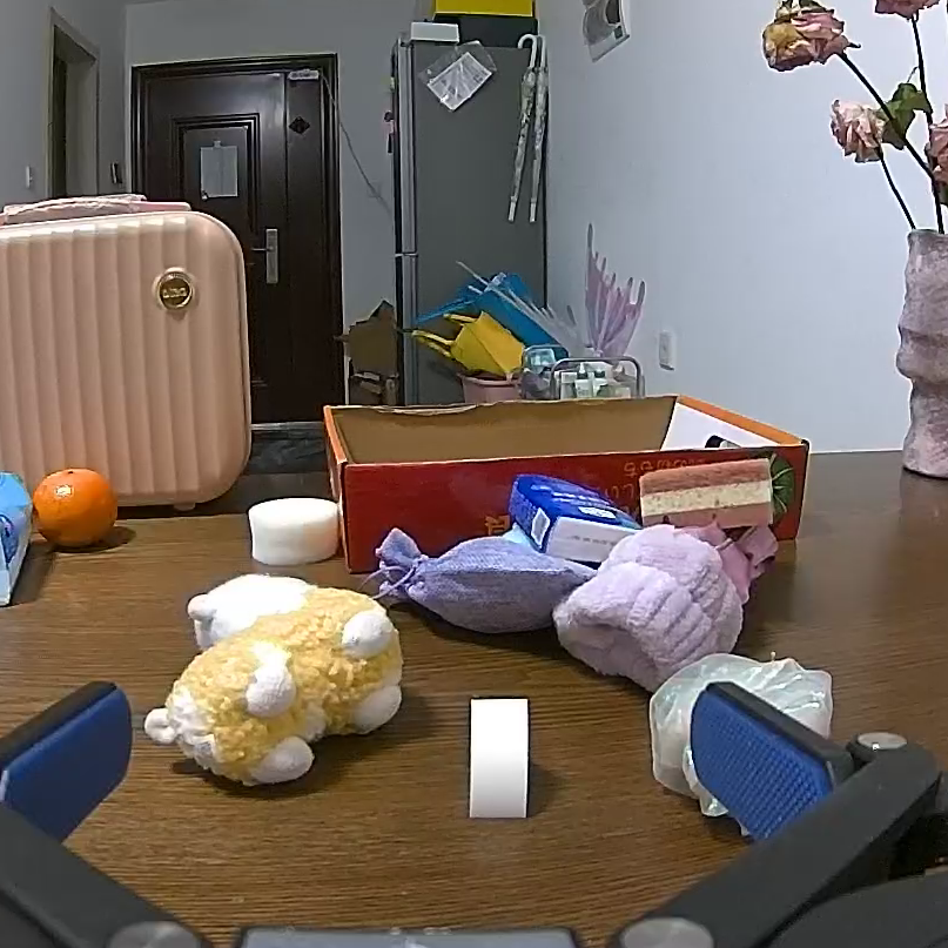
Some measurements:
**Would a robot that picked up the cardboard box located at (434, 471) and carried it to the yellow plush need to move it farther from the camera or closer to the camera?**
closer

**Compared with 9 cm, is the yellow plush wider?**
no

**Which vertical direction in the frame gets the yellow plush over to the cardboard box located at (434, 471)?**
up

